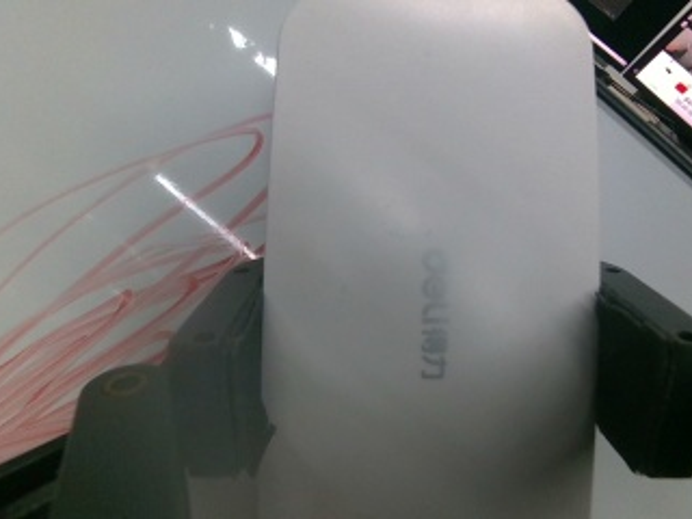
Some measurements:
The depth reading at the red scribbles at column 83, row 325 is 12 centimetres.
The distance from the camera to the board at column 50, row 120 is 12 centimetres.
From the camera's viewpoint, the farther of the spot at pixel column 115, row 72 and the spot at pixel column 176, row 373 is the spot at pixel column 115, row 72.
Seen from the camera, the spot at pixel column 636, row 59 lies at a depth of 132 centimetres.
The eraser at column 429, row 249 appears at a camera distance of 8 centimetres.
